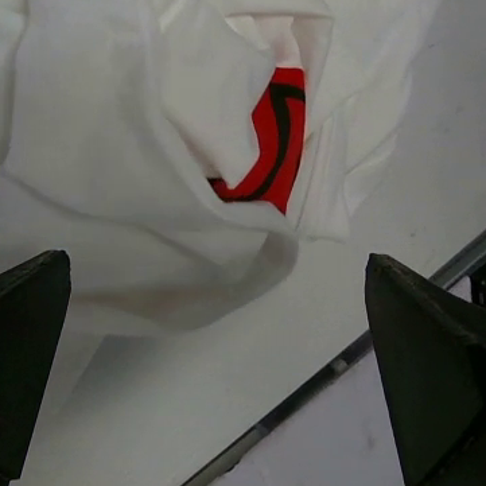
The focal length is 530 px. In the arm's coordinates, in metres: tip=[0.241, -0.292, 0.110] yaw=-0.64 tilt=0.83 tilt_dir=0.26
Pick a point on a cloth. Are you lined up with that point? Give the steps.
Cloth: at (53, 58)
Spot straight below the gripper: (98, 197)
Error right in the image ≈ -0.017 m
Error up in the image ≈ 0.057 m
Image right, in the arm's axes = (cos(yaw), sin(yaw)) = (cos(-0.64), sin(-0.64)) = (0.802, -0.597)
Image up, in the arm's axes = (-sin(yaw), cos(yaw)) = (0.597, 0.802)
Move = error right * image right + error up * image up = -0.017 * (0.802, -0.597) + 0.057 * (0.597, 0.802) = (0.020, 0.056) m
New position = tip + move = (0.241, -0.292) + (0.020, 0.056) = (0.261, -0.236) m
Distance to move = sqrt(0.020^2 + 0.056^2) = 0.059 m
Lined up (within 0.02 m)? 0.059 >= 0.02, so no
